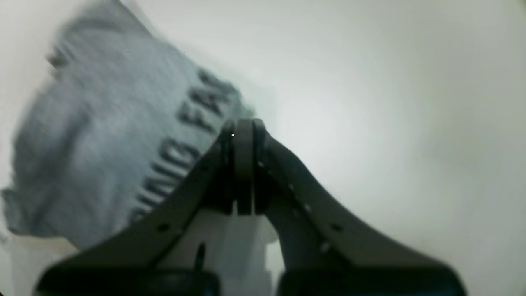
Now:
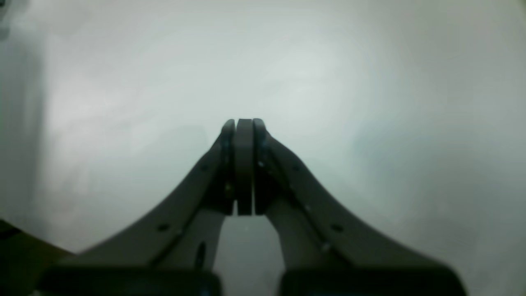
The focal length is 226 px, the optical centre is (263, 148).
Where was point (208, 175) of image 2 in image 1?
on the gripper
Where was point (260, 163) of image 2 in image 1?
on the gripper
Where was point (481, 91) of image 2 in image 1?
out of view
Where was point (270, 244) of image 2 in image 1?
out of view
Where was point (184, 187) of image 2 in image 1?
on the gripper
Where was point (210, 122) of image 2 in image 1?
out of view
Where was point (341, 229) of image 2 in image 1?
on the gripper
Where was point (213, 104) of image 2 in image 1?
out of view
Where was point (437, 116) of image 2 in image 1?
out of view
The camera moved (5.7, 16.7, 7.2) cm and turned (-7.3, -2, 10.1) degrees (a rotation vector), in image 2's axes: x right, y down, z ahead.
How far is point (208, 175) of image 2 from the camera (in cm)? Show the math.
In image 1: it moves with the camera, so can't triangulate
Depth ≈ 7.9 cm
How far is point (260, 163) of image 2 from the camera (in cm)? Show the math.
In image 1: it moves with the camera, so can't triangulate
Depth ≈ 8.9 cm
